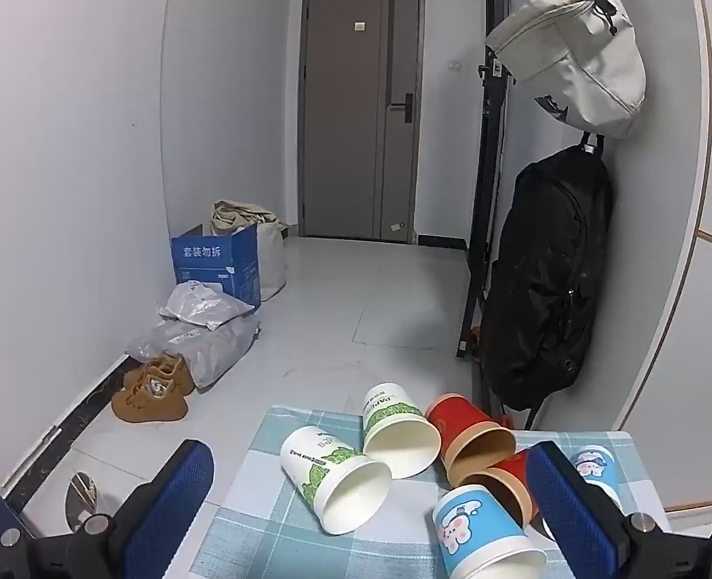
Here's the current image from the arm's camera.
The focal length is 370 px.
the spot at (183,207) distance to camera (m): 1.35
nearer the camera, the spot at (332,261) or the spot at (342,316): spot at (342,316)
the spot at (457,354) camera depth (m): 1.23
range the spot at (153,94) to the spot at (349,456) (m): 1.36
